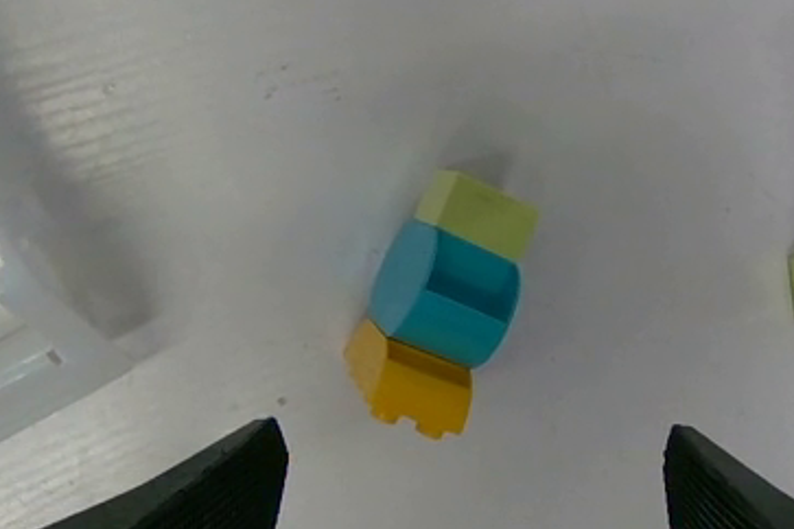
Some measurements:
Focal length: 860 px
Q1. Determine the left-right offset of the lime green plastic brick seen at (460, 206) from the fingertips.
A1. left by 10 mm

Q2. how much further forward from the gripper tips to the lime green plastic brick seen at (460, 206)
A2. 124 mm

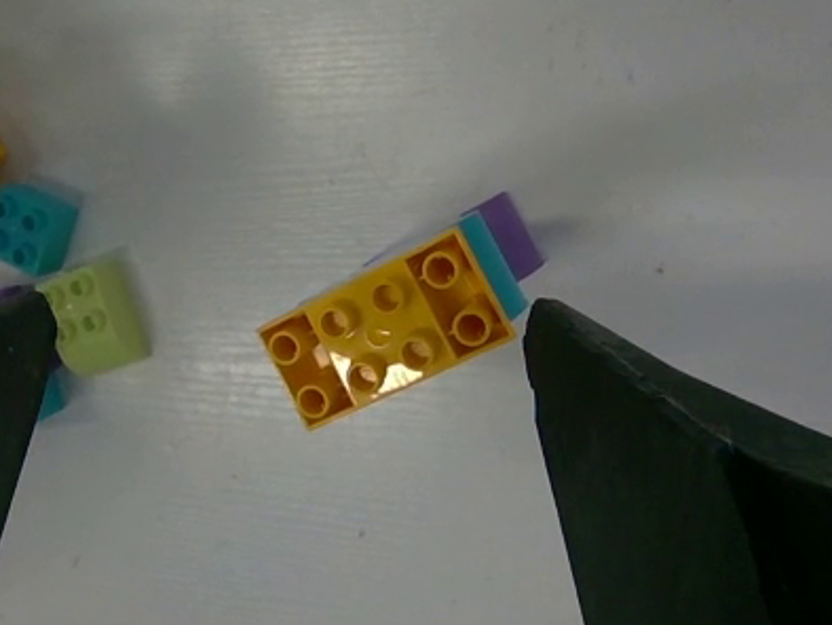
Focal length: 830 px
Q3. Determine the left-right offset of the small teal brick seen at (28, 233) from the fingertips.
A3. left by 120 mm

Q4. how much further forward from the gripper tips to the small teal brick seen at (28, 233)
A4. 141 mm

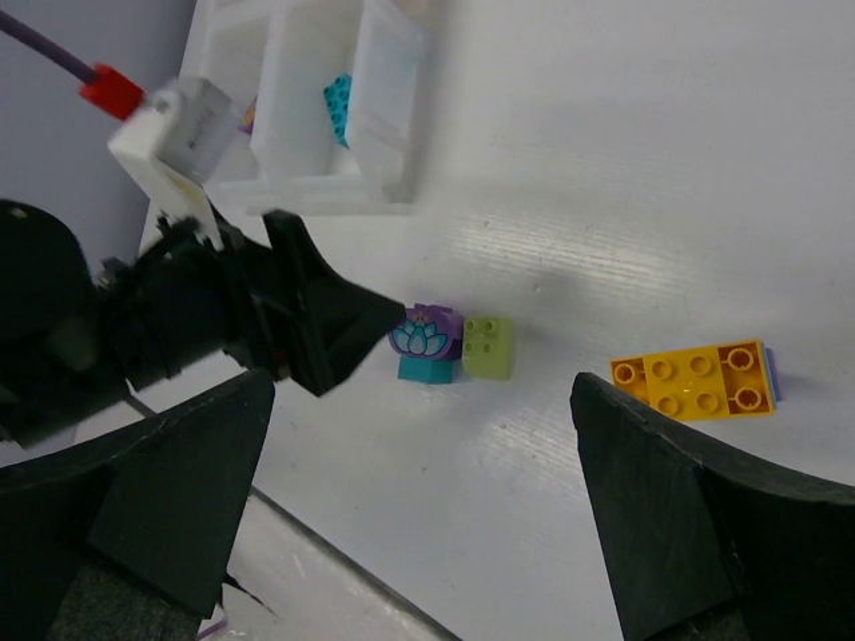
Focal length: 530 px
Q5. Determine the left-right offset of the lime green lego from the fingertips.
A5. right by 42 mm

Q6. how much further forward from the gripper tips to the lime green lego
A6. 160 mm

